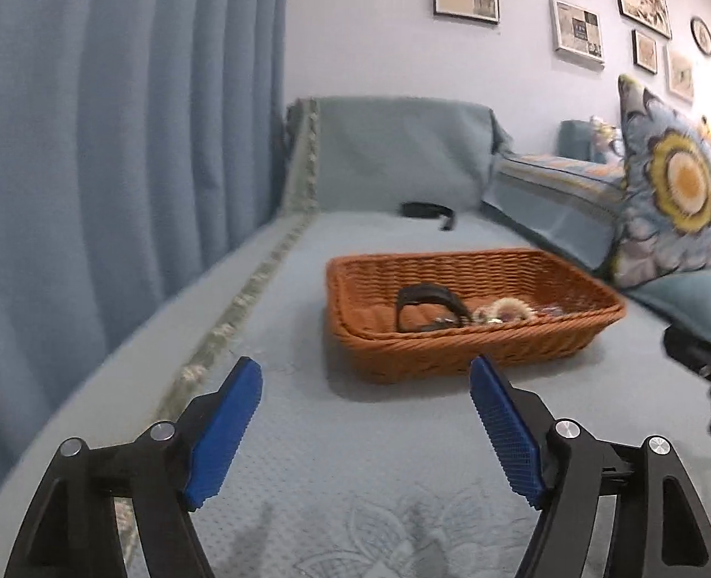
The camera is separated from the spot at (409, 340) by 24 cm.
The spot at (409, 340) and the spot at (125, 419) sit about 24 cm from each other.
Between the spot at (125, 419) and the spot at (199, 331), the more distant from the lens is the spot at (199, 331).
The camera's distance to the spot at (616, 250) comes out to 48 cm.
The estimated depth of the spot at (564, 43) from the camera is 109 cm.
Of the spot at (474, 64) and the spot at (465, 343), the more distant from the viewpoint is the spot at (474, 64).
